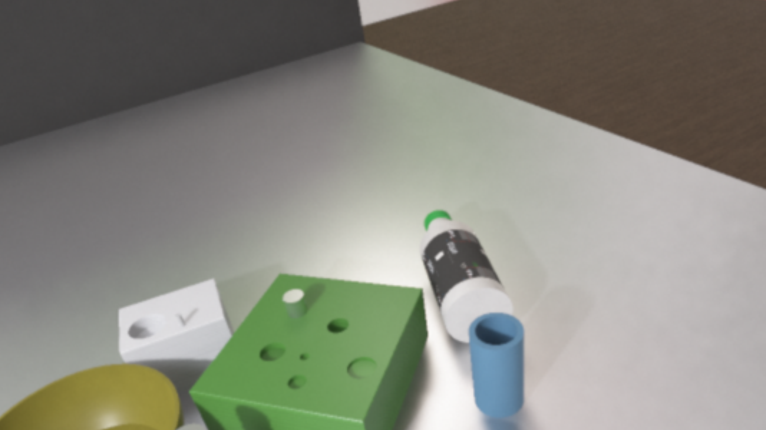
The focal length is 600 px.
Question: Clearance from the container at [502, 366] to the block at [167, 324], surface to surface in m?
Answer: 0.204

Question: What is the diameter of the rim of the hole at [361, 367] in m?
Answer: 0.022

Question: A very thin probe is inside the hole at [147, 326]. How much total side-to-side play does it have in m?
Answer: 0.030

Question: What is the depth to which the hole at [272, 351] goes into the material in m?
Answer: 0.006

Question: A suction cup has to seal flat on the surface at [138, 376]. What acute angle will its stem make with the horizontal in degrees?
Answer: 8

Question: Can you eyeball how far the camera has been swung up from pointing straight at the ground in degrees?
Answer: 59

